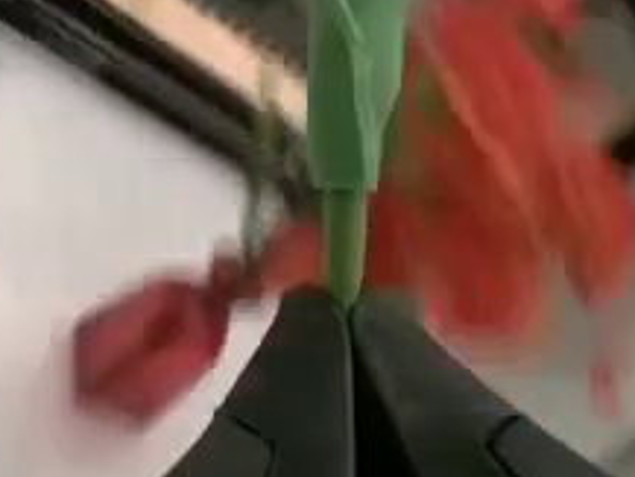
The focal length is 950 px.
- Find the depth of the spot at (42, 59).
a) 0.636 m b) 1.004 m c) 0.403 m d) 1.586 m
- a) 0.636 m
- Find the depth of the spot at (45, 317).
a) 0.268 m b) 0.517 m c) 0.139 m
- b) 0.517 m
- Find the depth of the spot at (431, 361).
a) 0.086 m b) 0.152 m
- a) 0.086 m
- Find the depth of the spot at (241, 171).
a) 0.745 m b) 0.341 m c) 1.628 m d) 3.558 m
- a) 0.745 m
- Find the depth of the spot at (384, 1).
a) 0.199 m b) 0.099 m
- b) 0.099 m
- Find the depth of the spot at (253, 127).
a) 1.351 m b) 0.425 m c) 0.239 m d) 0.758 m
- d) 0.758 m
